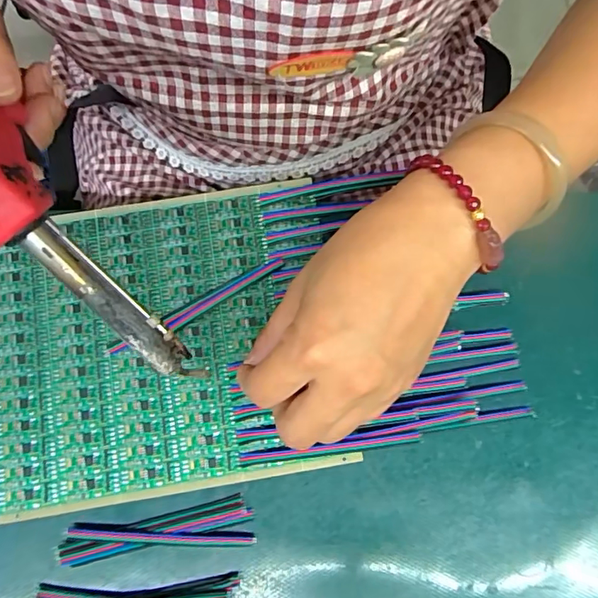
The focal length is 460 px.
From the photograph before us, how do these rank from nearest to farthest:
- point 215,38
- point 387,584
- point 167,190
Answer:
point 215,38 → point 387,584 → point 167,190

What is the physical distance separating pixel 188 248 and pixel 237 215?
1.39 inches

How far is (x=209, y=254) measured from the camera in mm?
273

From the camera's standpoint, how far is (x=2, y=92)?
7.56 inches

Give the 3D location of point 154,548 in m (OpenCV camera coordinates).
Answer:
(-0.075, 0.131, 0.242)

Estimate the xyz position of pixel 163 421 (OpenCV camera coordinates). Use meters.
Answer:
(-0.075, 0.068, 0.255)

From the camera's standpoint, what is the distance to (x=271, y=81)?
9.28 inches

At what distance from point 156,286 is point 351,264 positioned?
0.13 metres

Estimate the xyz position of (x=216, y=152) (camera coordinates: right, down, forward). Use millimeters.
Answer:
(-62, -110, 348)

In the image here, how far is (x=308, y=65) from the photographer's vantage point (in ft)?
0.73

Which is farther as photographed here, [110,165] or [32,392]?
[110,165]

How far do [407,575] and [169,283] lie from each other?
8.01 inches

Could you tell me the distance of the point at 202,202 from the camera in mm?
279

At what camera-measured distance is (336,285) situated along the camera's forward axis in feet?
0.63

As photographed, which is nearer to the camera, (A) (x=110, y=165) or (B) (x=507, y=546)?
(B) (x=507, y=546)

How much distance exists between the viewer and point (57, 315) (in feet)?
0.87

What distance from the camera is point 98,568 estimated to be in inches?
9.41

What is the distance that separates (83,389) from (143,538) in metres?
0.09

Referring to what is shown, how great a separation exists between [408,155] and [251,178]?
13.3cm

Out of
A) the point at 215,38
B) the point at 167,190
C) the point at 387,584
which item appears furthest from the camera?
the point at 167,190

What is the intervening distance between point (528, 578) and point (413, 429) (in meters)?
0.10

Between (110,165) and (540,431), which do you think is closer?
(540,431)

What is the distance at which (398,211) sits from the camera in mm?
201
